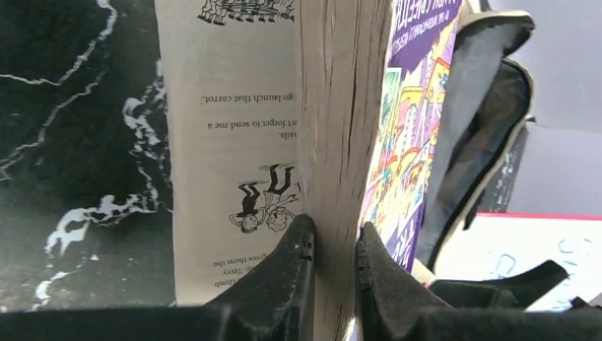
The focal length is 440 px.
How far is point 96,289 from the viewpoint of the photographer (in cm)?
26.3

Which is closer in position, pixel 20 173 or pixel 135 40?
pixel 20 173

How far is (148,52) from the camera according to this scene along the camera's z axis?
0.26 m

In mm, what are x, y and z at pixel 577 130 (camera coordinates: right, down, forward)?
(632, -92, 945)

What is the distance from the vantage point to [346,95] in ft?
0.36

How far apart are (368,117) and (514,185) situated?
3.199ft

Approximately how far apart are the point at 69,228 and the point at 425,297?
22.4cm

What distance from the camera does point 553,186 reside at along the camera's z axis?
93.1 cm

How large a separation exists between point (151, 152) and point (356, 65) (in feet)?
0.65

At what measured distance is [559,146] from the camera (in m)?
0.95

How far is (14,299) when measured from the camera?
0.23 metres

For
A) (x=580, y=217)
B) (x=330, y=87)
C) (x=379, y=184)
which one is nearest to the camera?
(x=330, y=87)

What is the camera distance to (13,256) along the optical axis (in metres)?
0.23

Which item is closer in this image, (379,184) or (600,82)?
(379,184)

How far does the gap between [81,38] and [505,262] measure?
0.57 metres

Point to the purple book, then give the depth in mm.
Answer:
[341,77], 110 mm

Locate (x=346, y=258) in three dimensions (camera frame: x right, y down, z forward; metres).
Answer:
(0.013, 0.025, 0.125)

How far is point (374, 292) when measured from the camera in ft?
0.27
